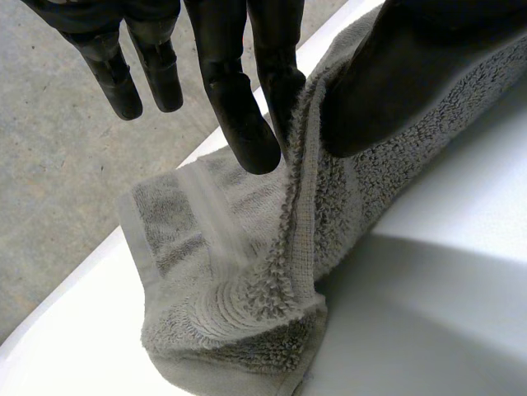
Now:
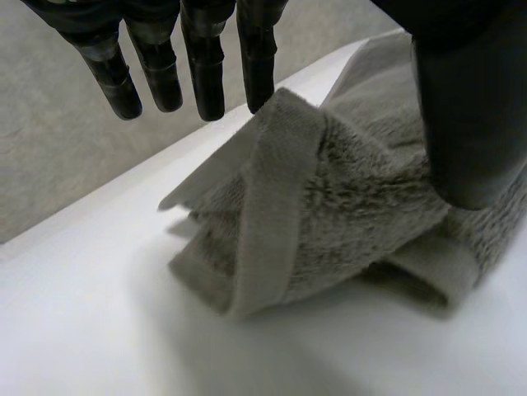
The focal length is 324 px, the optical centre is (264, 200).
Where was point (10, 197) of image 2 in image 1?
[114, 186]
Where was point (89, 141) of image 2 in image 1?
[162, 126]
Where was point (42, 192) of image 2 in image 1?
[136, 178]
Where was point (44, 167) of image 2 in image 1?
[133, 157]
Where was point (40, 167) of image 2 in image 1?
[131, 157]
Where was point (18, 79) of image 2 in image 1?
[99, 86]
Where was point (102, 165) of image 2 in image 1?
[177, 145]
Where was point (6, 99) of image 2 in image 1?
[94, 105]
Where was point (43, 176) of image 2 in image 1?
[134, 164]
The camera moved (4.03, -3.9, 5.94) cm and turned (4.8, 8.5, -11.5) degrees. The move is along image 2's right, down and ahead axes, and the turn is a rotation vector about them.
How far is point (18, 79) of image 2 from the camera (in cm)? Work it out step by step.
Match in image 1: (99, 86)
Lens distortion: small
Without the rotation = (99, 86) rotated by (-4.8, -8.5, 11.5) degrees = (66, 70)
Disparity in x = 66 − 18 = 48 px
Pixels from centre = 66 − 264 = -198 px
Depth = (focal length × move right − pixels from centre × move ahead) / disparity = (324 × 4.03 − (-198) × 5.94) / 48 = (1305.72 − (-1176.12)) / 48 = 2481.84 / 48 = 51.7 cm
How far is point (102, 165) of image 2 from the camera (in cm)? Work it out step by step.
Match in image 1: (177, 145)
Lens distortion: small
Without the rotation = (177, 145) rotated by (-4.8, -8.5, 11.5) degrees = (136, 149)
Disparity in x = 136 − 102 = 34 px
Pixels from centre = 136 − 264 = -128 px
Depth = (focal length × move right − pixels from centre × move ahead) / disparity = (324 × 4.03 − (-128) × 5.94) / 34 = (1305.72 − (-760.32)) / 34 = 2066.04 / 34 = 60.8 cm
